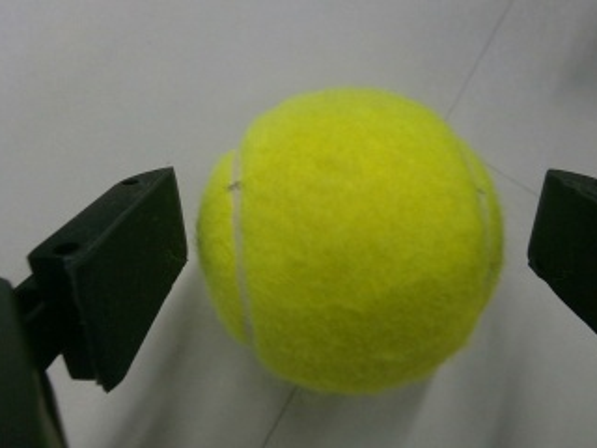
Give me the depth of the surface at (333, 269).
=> Maybe 6.2 centimeters.
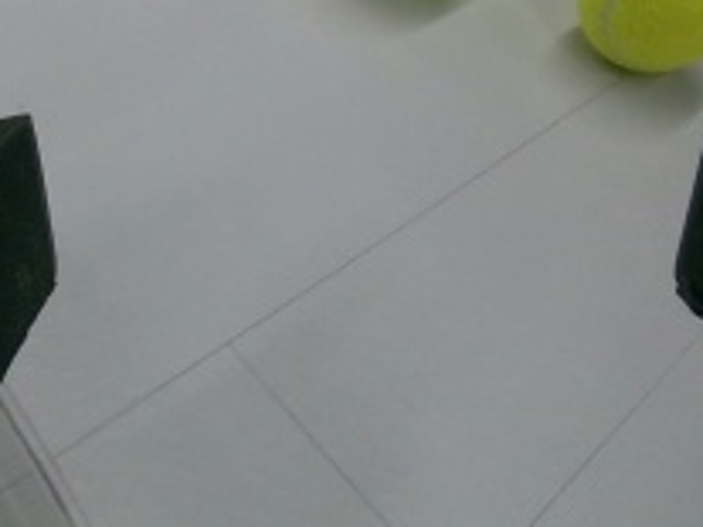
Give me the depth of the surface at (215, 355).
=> Maybe 21.3 centimeters.
